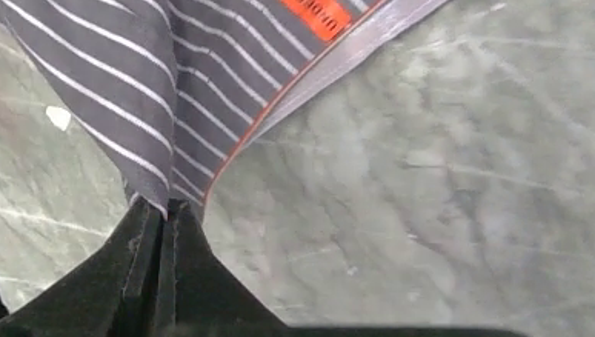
Tell me the distance from the camera to the point at (x=199, y=96). Use cm. Just the number. 20.7
Tell me the distance from the camera to the point at (x=140, y=257). Use cm. Just the number. 10.4
Tell me the distance from the camera to the point at (x=418, y=213). Use cm. Just the number. 22.0
Tell me the distance from the camera to the point at (x=541, y=154). Use cm. Just the number. 20.2
Tell me the distance from the camera to the point at (x=26, y=82). Use cm. Just the number. 22.9
Tell me the distance from the camera to the point at (x=358, y=153). Use cm. Just the number. 21.4
